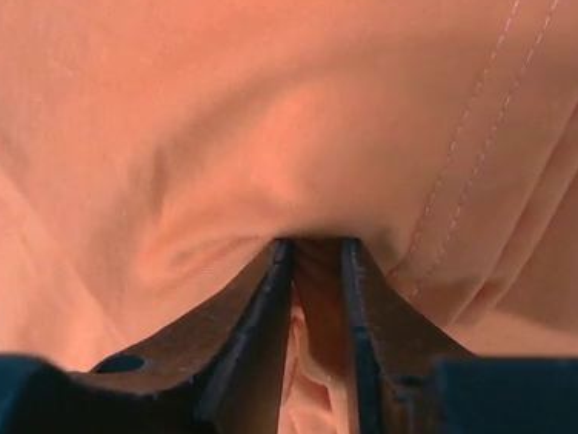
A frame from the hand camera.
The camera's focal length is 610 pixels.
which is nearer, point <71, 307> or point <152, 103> Should be point <152, 103>.
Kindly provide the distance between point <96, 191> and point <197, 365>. Close to 9.5 centimetres.
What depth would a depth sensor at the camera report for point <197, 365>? Close to 7.5 centimetres.
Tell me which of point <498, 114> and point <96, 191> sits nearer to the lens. It's point <498, 114>.
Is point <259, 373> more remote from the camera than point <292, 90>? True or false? False.
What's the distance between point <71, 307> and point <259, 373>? That's roughly 10.6 centimetres.
